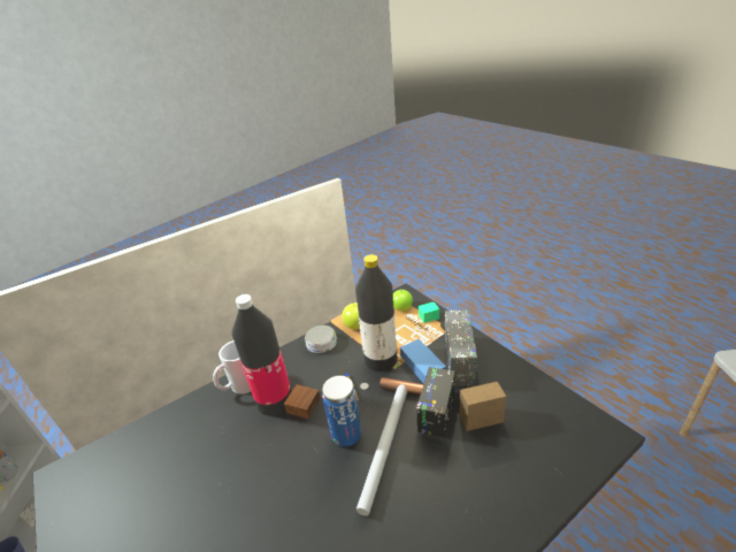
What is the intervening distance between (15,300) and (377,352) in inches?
36.85

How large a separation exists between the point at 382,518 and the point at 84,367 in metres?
1.004

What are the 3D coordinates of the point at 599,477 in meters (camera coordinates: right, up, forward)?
(0.442, -0.385, 0.825)

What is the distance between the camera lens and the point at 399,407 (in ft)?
3.209

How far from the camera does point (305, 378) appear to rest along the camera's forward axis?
3.635ft

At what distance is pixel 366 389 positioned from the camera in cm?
106.0

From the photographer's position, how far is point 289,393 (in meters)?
1.028

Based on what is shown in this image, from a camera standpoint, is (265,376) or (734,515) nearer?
(265,376)

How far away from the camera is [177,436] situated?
3.263ft

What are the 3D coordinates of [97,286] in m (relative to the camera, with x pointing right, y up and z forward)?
(-0.757, -0.031, 1.209)

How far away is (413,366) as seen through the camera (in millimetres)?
1080

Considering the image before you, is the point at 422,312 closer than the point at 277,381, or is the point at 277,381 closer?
the point at 277,381

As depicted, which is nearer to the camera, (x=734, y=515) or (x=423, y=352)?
(x=423, y=352)

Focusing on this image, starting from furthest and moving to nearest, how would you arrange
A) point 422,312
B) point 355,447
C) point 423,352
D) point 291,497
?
point 422,312
point 423,352
point 355,447
point 291,497

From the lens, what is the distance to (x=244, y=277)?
147.2cm

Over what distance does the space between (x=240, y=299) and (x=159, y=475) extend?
0.417 metres

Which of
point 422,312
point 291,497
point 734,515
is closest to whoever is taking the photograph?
point 291,497

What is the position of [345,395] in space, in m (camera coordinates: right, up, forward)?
(-0.044, -0.235, 0.854)

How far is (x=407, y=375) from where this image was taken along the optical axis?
108.6 centimetres

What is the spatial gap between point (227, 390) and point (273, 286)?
521 mm

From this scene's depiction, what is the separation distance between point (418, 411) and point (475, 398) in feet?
0.402

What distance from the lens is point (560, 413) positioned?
3.124 ft

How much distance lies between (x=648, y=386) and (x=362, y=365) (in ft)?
5.572
